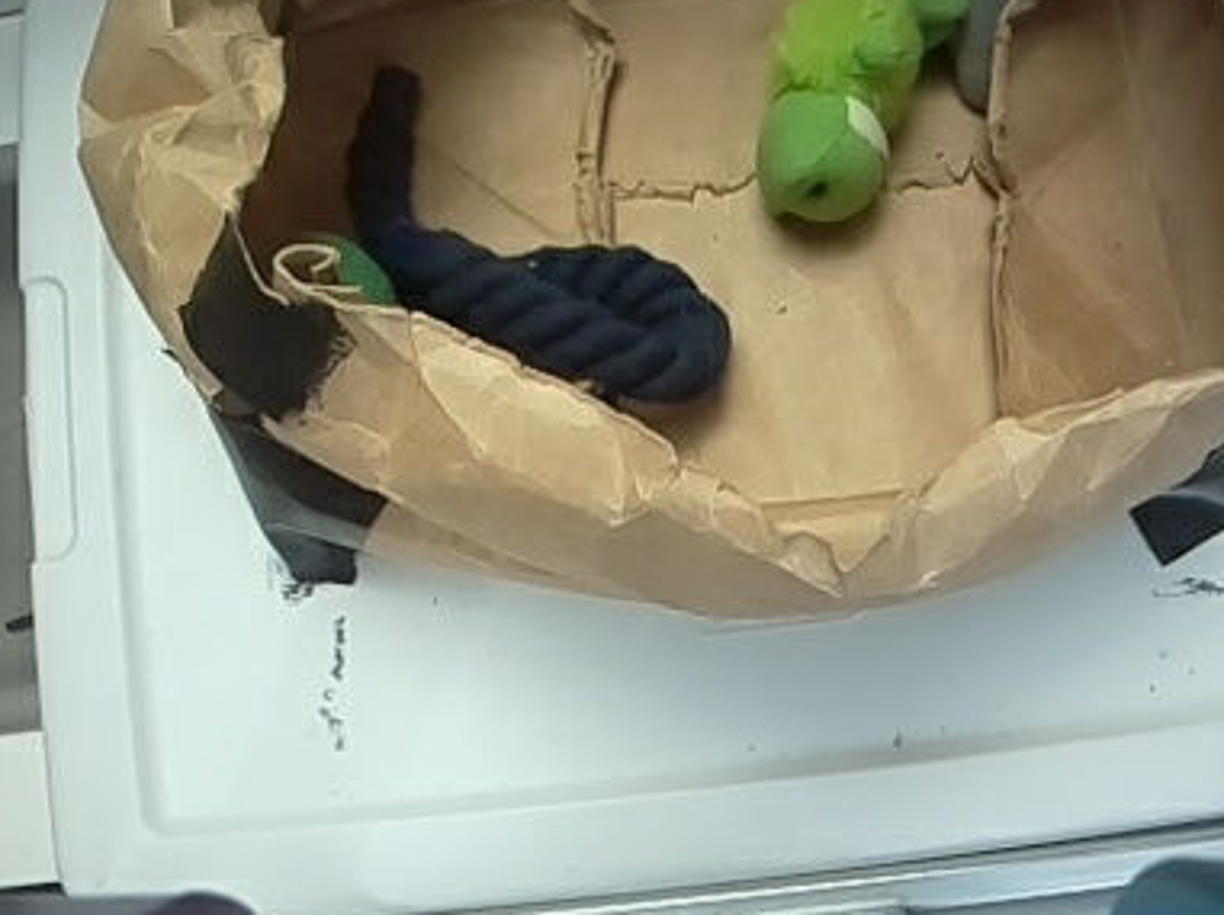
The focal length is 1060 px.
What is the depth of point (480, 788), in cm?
28.9
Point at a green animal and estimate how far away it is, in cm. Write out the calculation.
Location: (852, 40)
Edge pixels: (777, 51), (904, 112)
Span in pixels = √((904 − 777)² + (112 − 51)²) = 141 px
True span ≈ 3.7 cm
Depth = focal length × true span / span in pixels = 1060 × 3.7 / 141 = 27.8 cm
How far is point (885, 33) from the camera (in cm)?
25.8
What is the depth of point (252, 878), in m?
0.29
